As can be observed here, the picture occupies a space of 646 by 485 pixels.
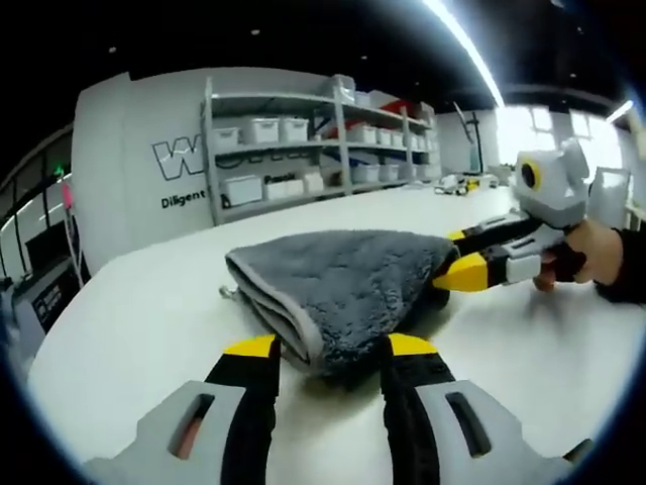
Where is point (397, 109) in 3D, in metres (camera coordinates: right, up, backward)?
(1.545, 2.887, -3.856)

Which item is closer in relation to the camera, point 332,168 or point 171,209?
point 171,209

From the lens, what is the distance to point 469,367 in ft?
0.36

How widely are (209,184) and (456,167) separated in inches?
215.73

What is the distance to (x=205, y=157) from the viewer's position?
6.932ft

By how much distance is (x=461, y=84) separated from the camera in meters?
2.87

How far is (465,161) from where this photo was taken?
4339 mm

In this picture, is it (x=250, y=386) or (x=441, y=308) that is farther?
(x=441, y=308)

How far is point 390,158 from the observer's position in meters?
3.90

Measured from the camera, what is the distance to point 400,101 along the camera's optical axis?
3.83m

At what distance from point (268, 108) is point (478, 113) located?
5.35m

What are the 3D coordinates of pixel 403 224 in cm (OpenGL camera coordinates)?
(18.2, 4.1, -48.6)

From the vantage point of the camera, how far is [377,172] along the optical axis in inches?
121.90

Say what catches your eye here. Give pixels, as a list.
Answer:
- folded grey towel (342, 282)
- white table (131, 334)

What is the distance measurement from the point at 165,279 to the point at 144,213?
7.504 ft

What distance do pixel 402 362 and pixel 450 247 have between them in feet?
0.41

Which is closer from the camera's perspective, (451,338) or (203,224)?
(451,338)

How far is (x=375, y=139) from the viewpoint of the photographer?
2929mm
